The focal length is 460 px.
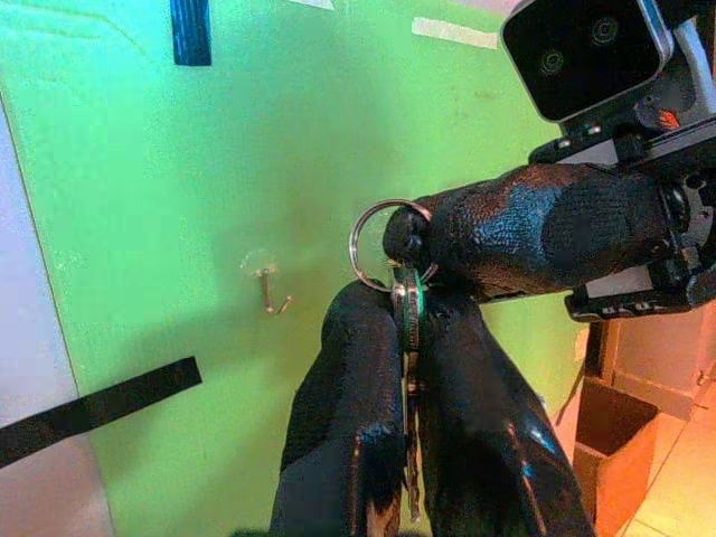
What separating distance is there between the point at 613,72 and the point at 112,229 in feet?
0.67

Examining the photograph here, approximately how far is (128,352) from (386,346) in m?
0.18

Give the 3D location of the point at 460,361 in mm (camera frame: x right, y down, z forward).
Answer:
(15, 14, 70)

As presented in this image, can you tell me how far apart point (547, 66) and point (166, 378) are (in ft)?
0.71

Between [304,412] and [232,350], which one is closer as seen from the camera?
[304,412]

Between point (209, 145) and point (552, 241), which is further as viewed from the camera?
point (209, 145)

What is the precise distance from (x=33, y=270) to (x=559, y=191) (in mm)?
199

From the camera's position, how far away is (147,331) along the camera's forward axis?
21.9 cm

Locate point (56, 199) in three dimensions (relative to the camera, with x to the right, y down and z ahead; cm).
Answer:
(-12.6, -2.8, 18.6)

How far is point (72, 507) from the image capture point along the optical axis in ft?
0.69

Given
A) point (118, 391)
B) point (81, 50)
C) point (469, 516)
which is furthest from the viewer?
point (118, 391)

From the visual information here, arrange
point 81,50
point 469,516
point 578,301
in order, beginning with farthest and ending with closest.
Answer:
point 81,50
point 578,301
point 469,516

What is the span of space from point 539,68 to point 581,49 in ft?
0.04

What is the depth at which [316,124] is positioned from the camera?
0.27 m

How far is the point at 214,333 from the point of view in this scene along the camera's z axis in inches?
9.59

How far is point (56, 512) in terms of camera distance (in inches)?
8.12

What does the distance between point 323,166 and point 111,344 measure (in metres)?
0.15

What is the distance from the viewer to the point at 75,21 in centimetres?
18.0

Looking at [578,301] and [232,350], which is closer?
[578,301]

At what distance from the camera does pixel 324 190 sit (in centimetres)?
27.7

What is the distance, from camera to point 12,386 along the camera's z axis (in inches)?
7.37

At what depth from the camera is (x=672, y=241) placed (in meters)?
0.13

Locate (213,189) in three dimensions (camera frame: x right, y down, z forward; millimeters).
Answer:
(-76, -40, 230)
